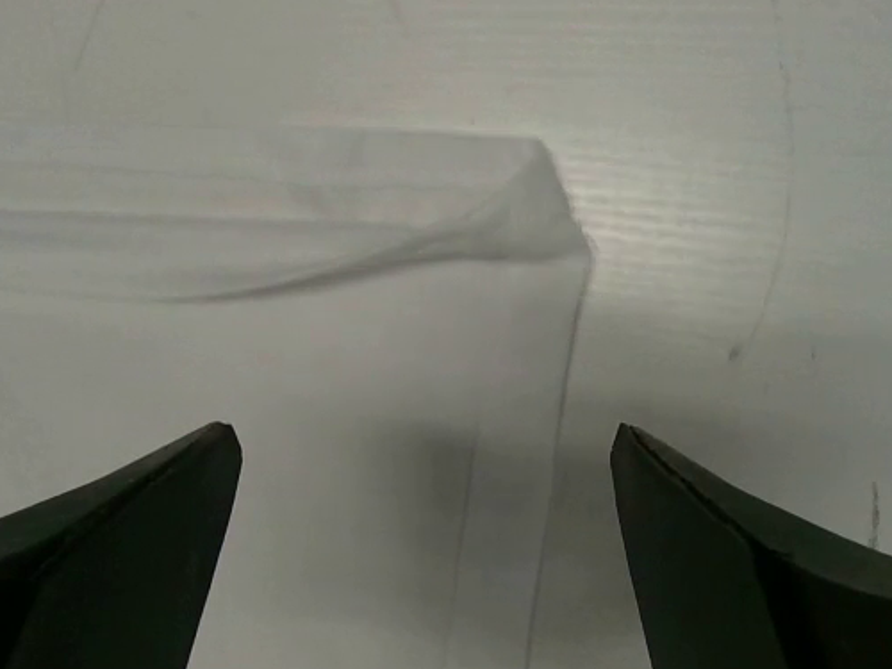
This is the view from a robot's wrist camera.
Prompt: left or right of the jaws: the white cloth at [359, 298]
Response: left

Prompt: How far forward until the jaws are level with the white cloth? Answer in millimeters. Roughly is fine.
Response: 85 mm

